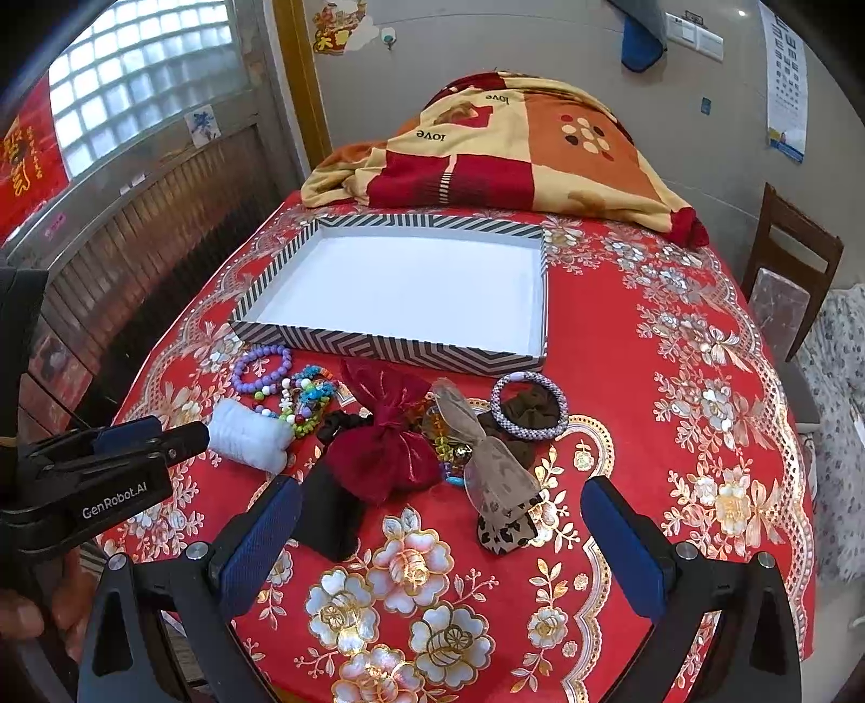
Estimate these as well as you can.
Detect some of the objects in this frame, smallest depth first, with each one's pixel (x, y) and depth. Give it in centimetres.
- beige ribbon hair bow: [496, 484], 19.8 cm
- dark red hair bow: [376, 460], 20.1 cm
- colorful bead bracelet: [452, 459], 22.7 cm
- colorful bead bracelet: [524, 433], 22.8 cm
- white fabric pouch: [239, 433], 23.0 cm
- brown hair scrunchie: [534, 407], 23.9 cm
- colorful bead bracelet: [306, 395], 26.9 cm
- colorful bead bracelet: [265, 386], 29.0 cm
- patchwork blanket: [493, 140], 46.9 cm

